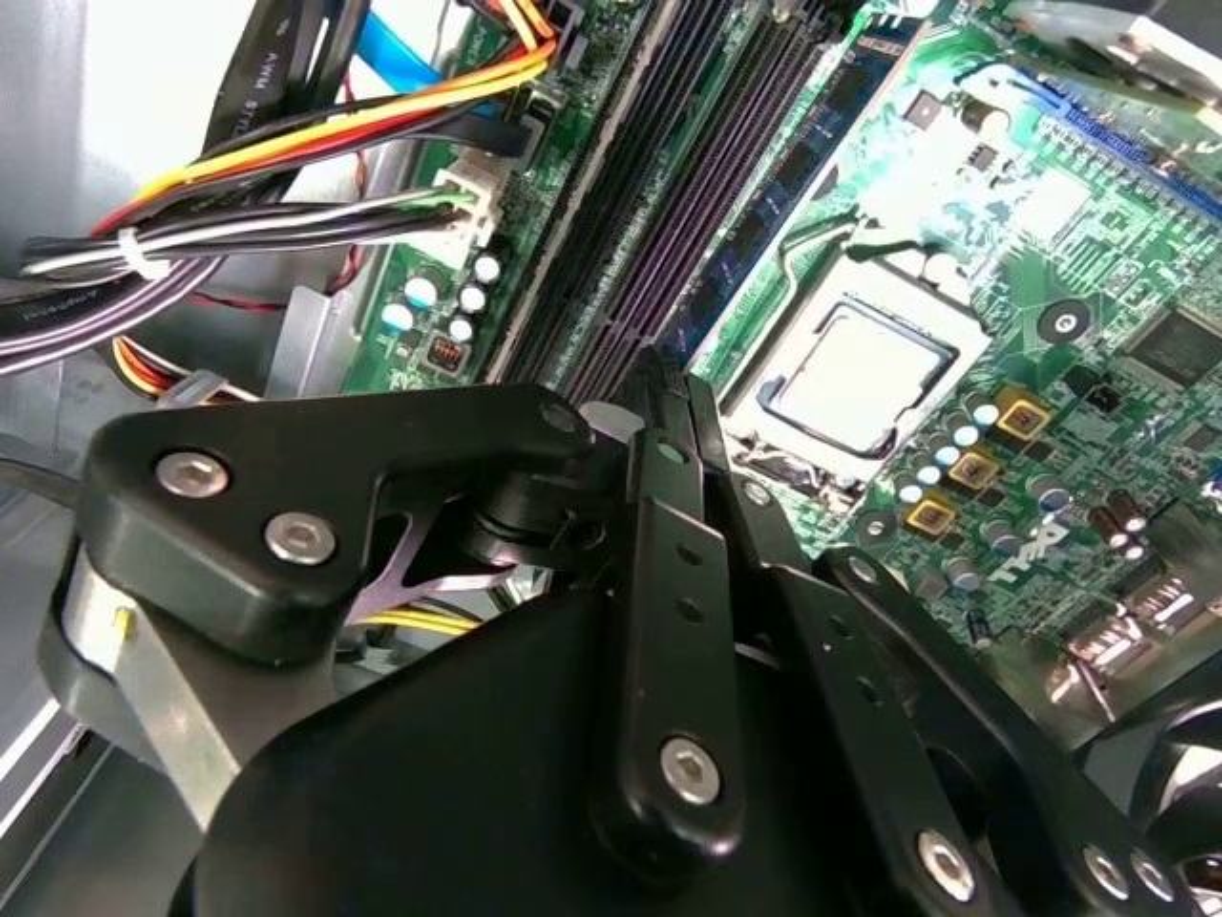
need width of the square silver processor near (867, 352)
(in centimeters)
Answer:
roughly 6 centimeters
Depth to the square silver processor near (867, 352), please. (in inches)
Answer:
roughly 7 inches
